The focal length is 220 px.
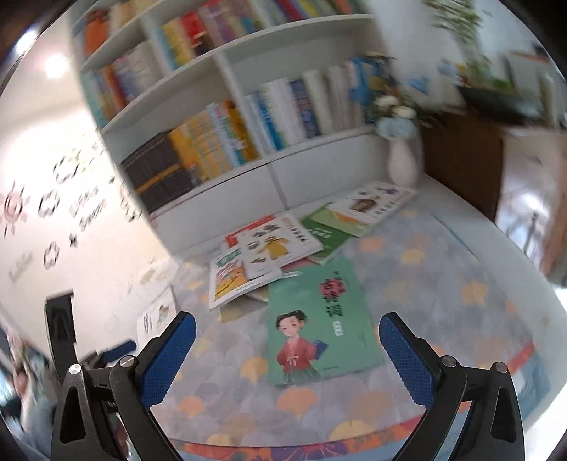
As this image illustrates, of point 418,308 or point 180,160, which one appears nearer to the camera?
point 418,308

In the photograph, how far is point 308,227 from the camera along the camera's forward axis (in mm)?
562

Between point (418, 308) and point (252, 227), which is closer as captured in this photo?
point (418, 308)

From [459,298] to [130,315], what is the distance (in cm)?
88.0

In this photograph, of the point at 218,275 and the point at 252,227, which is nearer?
the point at 218,275

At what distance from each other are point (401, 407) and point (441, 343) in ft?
0.372

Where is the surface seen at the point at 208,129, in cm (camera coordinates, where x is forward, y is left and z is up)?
(58.3, 24.2, 37.3)

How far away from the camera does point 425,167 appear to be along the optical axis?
59.1 cm

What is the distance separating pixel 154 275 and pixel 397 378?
0.819m

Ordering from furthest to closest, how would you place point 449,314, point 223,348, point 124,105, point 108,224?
1. point 108,224
2. point 124,105
3. point 223,348
4. point 449,314

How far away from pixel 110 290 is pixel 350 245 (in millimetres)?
1787

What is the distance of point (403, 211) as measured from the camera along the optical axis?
491 mm

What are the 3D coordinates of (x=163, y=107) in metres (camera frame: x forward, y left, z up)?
(0.615, 0.473, 0.543)

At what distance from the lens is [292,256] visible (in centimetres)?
46.0

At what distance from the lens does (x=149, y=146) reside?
21.92 inches

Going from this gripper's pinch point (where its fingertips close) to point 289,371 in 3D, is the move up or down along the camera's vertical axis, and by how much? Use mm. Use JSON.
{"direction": "down", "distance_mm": 152}

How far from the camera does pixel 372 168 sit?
65.4cm

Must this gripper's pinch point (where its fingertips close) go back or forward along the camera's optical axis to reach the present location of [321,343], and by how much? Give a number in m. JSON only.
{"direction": "forward", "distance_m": 0.186}

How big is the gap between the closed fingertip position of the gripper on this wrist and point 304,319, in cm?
24.4

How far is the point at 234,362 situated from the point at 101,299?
1568mm

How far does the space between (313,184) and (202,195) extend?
365 mm

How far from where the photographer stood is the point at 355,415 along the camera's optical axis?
0.214m

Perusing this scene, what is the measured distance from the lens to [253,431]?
233 mm

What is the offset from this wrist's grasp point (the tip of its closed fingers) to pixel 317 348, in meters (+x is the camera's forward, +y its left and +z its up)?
(0.183, -0.049, -0.119)

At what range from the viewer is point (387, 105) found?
45.2cm

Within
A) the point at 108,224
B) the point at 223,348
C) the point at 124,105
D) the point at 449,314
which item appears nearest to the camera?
the point at 449,314

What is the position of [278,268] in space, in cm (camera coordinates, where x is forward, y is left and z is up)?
(44.4, 1.3, -4.3)
